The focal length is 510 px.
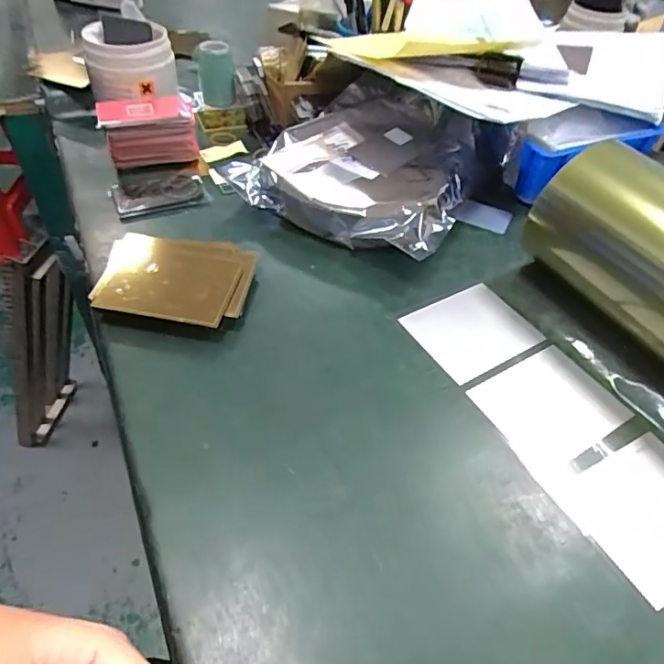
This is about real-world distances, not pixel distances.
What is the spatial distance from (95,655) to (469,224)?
44.9 cm

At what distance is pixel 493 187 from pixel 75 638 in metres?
0.520

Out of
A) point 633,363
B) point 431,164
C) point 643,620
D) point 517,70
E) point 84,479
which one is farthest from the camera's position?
point 84,479

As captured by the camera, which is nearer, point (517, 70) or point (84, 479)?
point (517, 70)

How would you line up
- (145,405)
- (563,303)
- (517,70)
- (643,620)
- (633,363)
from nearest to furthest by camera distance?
(643,620)
(145,405)
(633,363)
(563,303)
(517,70)

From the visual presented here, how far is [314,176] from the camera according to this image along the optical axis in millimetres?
499

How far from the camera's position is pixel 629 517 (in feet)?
1.060

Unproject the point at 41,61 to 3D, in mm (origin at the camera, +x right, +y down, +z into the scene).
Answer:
(-409, -382, 717)

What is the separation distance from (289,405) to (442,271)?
19.7 cm

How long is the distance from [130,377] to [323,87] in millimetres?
418

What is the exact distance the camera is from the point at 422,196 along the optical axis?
1.560 feet

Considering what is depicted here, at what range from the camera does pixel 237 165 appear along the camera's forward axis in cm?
53.0

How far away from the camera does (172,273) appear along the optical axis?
421 millimetres

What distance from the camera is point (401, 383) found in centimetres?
38.1

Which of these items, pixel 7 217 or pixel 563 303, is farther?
pixel 7 217

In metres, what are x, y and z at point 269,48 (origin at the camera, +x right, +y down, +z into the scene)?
(-0.080, -0.363, 0.644)

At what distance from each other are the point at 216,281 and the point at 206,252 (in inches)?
1.58

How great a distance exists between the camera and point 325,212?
0.480 m

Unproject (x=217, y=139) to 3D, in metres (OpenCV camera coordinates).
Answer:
(-0.138, -0.233, 0.612)

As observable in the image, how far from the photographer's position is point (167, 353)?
38.6cm

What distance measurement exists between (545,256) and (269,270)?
0.841 feet

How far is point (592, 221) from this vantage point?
41.9 centimetres

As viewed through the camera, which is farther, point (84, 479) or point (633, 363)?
point (84, 479)
